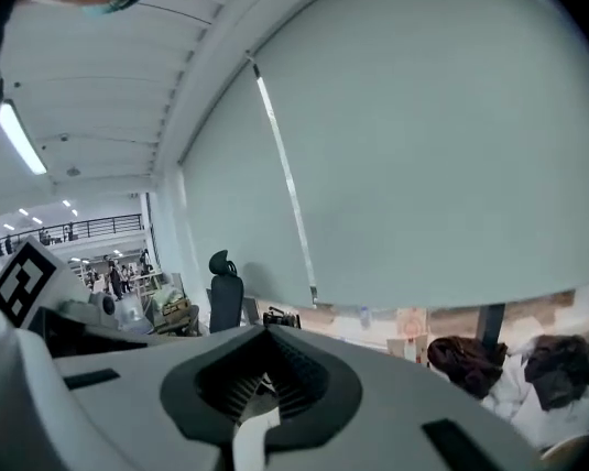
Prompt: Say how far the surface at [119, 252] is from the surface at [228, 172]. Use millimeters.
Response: 5752 mm

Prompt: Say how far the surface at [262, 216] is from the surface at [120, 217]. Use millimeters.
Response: 6168 mm

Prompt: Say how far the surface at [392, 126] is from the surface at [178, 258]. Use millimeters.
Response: 2547 mm

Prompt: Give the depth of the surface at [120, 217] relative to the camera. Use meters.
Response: 3.768 m

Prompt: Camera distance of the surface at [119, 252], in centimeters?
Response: 364.4 cm

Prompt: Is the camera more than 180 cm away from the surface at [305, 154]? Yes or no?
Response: No

